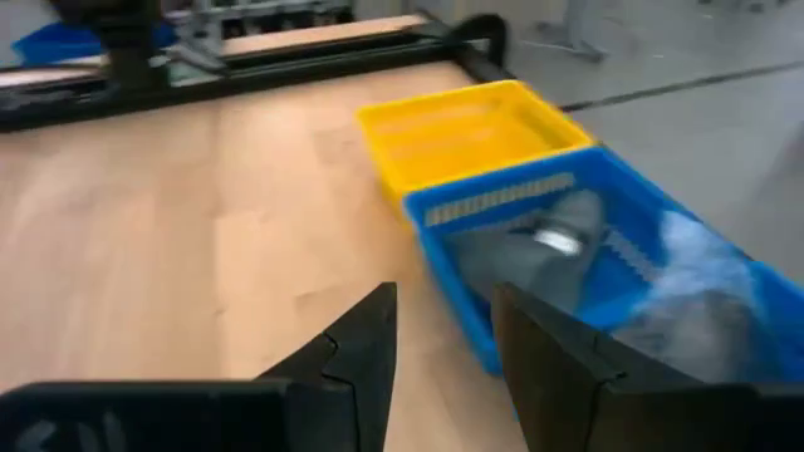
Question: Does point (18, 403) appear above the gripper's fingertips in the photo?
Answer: No.

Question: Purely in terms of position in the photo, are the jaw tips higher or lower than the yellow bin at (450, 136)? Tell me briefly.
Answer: In the photo, the jaw tips appear lower than the yellow bin at (450, 136).

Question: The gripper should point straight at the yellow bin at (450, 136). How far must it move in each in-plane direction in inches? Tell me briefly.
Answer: That's 1.2 inches right and 0.2 inches up.

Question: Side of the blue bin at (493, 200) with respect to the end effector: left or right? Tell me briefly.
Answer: That's right.

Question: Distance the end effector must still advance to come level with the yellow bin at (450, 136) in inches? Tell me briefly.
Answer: Around 10.8 inches to go.

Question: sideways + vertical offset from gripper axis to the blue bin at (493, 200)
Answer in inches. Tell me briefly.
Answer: Move the gripper 1.9 inches right and 0.9 inches down.

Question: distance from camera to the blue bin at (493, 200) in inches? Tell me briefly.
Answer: It's 10.7 inches away.

